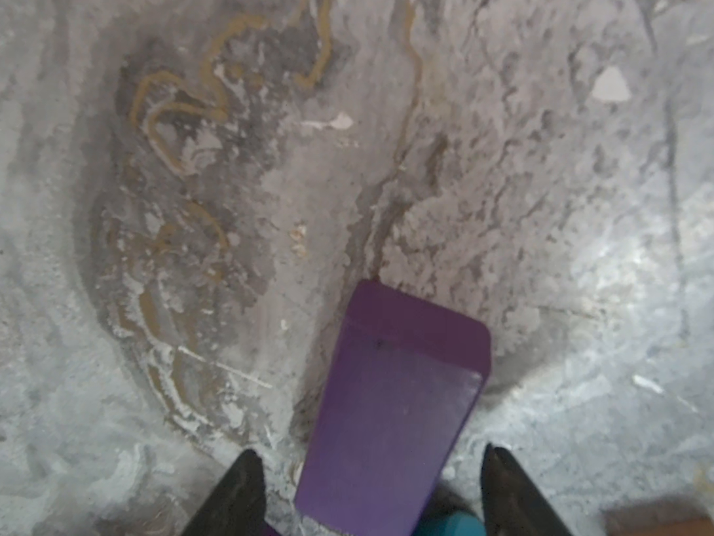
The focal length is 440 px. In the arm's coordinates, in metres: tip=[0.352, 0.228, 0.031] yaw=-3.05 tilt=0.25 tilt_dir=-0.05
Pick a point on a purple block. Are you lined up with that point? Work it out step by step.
Purple block: pixel (410, 367)
Spot straight below the gripper: (383, 461)
Gap right in the picture ≈ 0.004 m
Gap up in the picture ≈ 0.027 m
Picture right, in the arm's axes = (cos(yaw), sin(yaw)) = (cos(-3.05), sin(-3.05)) = (-0.996, -0.091)
Picture up, in the arm's axes = (-sin(yaw), cos(yaw)) = (0.091, -0.996)
Move = gap right · picture right + gap up · picture up = 0.004 · (-0.996, -0.091) + 0.027 · (0.091, -0.996) = (-0.002, -0.027) m
Goal = tip + move = (0.352, 0.228) + (-0.002, -0.027) = (0.350, 0.201) m
Length of the move = √((-0.002)² + (-0.027)²) = 0.027 m
Lined up (within 0.02 m)? 0.027 ≥ 0.02, so no
